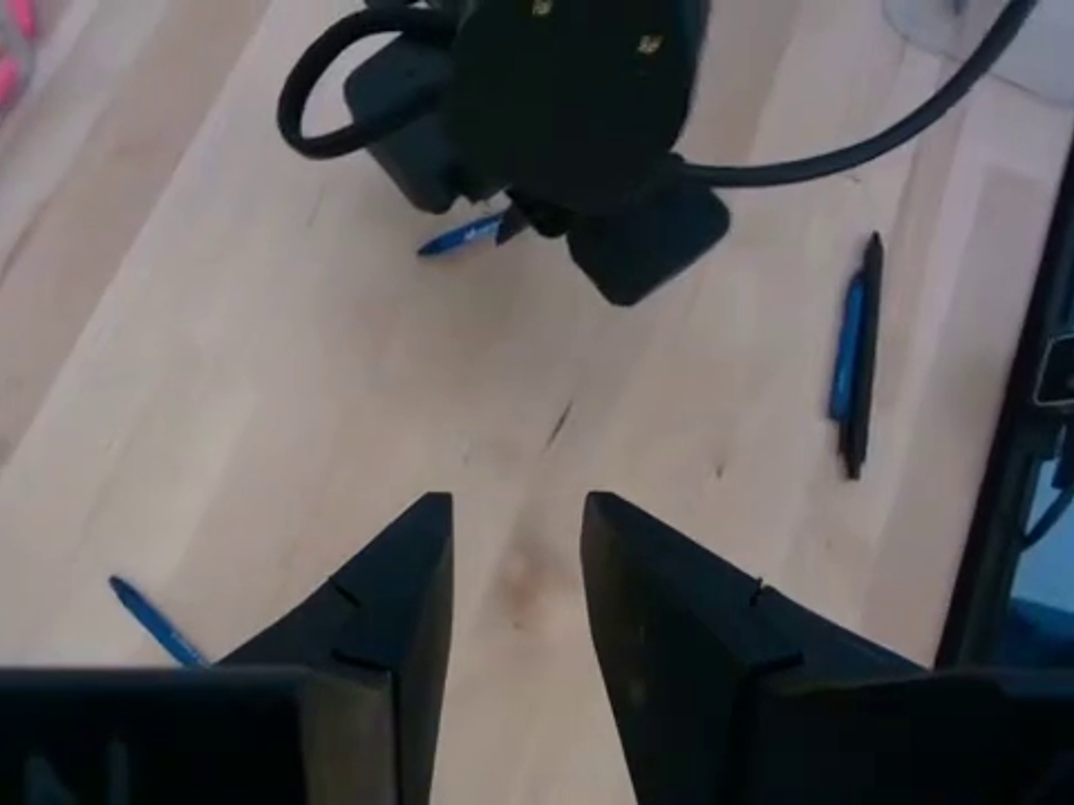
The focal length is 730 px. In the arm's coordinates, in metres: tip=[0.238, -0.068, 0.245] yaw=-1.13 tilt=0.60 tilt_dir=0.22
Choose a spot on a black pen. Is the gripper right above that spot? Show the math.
Black pen: pixel (860, 412)
Where the gripper would land: (396, 566)
Offset right in the image ≈ 0.250 m
Offset up in the image ≈ 0.082 m
Image right, in the arm's axes = (cos(yaw), sin(yaw)) = (cos(-1.13), sin(-1.13)) = (0.427, -0.904)
Image up, in the arm's axes = (-sin(yaw), cos(yaw)) = (0.904, 0.427)
Move = offset right · image right + offset up · image up = 0.250 · (0.427, -0.904) + 0.082 · (0.904, 0.427) = (0.181, -0.191) m
New position = tip + move = (0.238, -0.068) + (0.181, -0.191) = (0.419, -0.259) m
Distance to move = √(0.181² + (-0.191)²) = 0.263 m
Lined up (within 0.02 m)? 0.263 ≥ 0.02, so no
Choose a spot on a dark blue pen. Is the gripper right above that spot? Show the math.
Dark blue pen: pixel (148, 616)
Where the gripper would land: (396, 566)
Offset right in the image ≈ -0.116 m
Offset up in the image ≈ -0.023 m
Image right, in the arm's axes = (cos(yaw), sin(yaw)) = (cos(-1.13), sin(-1.13)) = (0.427, -0.904)
Image up, in the arm's axes = (-sin(yaw), cos(yaw)) = (0.904, 0.427)
Move = offset right · image right + offset up · image up = -0.116 · (0.427, -0.904) + (-0.023) · (0.904, 0.427) = (-0.070, 0.095) m
New position = tip + move = (0.238, -0.068) + (-0.070, 0.095) = (0.168, 0.027) m
Distance to move = √((-0.070)² + 0.095²) = 0.118 m
Lined up (within 0.02 m)? 0.118 ≥ 0.02, so no
